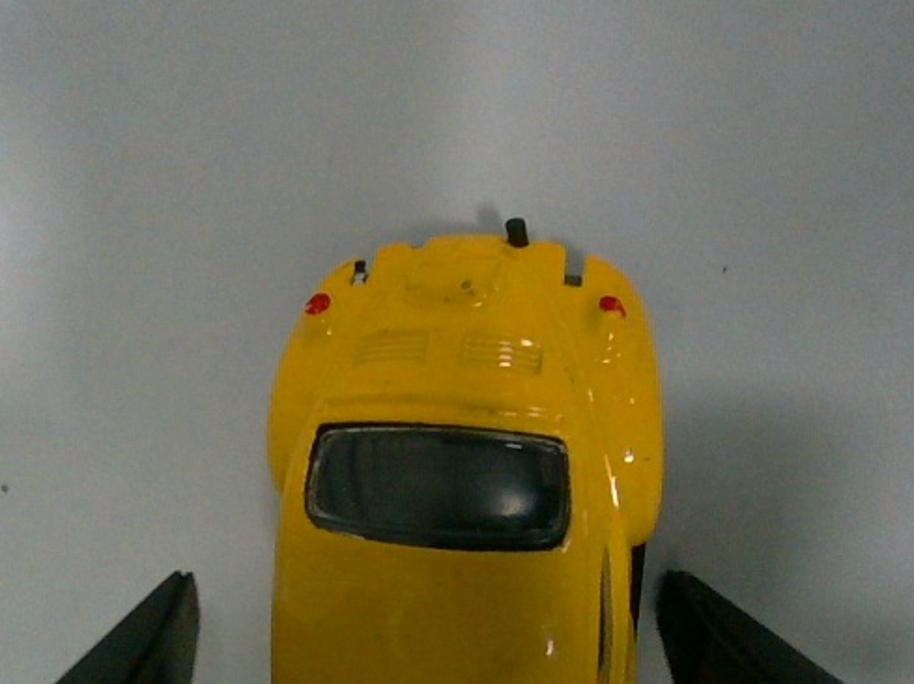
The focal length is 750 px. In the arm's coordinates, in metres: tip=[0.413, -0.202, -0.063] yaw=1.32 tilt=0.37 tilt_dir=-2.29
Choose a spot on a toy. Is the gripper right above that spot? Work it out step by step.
Toy: at (458, 597)
Going straight down, the gripper lands at: (414, 576)
Offset right in the image ≈ 0.010 m
Offset up in the image ≈ 0.014 m (as if seen from straight overhead; perspective puts the point's pixel below the landing spot)
Image right, in the arm's axes = (cos(yaw), sin(yaw)) = (cos(1.32), sin(1.32)) = (0.248, 0.969)
Image up, in the arm's axes = (-sin(yaw), cos(yaw)) = (-0.969, 0.248)
Move = offset right × image right + offset up × image up = 0.010 × (0.248, 0.969) + 0.014 × (-0.969, 0.248) = (-0.011, 0.013) m
Target = tip + move = (0.413, -0.202) + (-0.011, 0.013) = (0.402, -0.189) m
Distance to move = √((-0.011)² + 0.013²) = 0.017 m
Lined up (within 0.02 m)? 0.017 < 0.02, so yes
